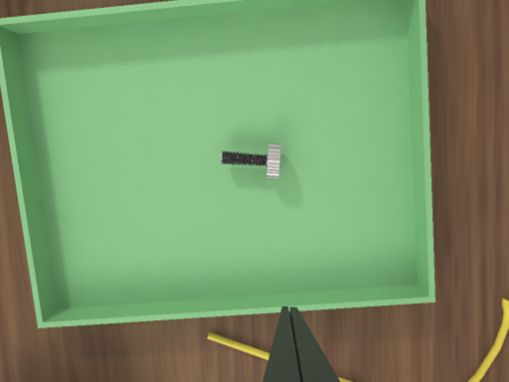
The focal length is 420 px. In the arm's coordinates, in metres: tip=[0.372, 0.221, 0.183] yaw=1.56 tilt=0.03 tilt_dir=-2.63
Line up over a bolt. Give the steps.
Bolt: at (254, 159)
Going straight down, the gripper lands at: (281, 248)
Offset right in the image ≈ -0.016 m
Offset up in the image ≈ 0.052 m
Image right, in the arm's axes = (cos(yaw), sin(yaw)) = (cos(1.56), sin(1.56)) = (0.011, 1.000)
Image up, in the arm's axes = (-sin(yaw), cos(yaw)) = (-1.000, 0.011)
Move = offset right × image right + offset up × image up = -0.016 × (0.011, 1.000) + 0.052 × (-1.000, 0.011) = (-0.052, -0.015) m
Target = tip + move = (0.372, 0.221) + (-0.052, -0.015) = (0.320, 0.206) m
Distance to move = √((-0.052)² + (-0.015)²) = 0.054 m
Lined up to begin with (within 0.02 m)? 0.054 ≥ 0.02, so no
